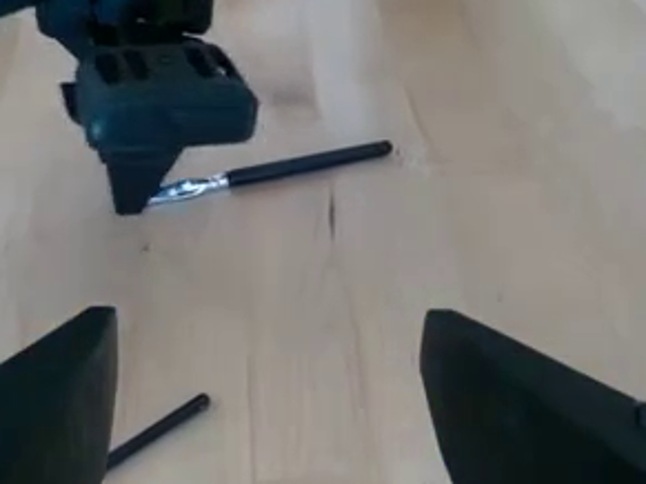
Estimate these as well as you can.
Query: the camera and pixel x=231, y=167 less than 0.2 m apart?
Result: nope
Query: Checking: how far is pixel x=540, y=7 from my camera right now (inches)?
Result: 17.6 in
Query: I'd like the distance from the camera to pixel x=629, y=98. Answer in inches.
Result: 15.4 in
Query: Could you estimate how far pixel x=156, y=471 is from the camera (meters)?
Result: 0.262 m
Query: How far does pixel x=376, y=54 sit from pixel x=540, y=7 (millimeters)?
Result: 105 mm
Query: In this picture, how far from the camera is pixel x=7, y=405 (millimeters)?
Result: 69 mm
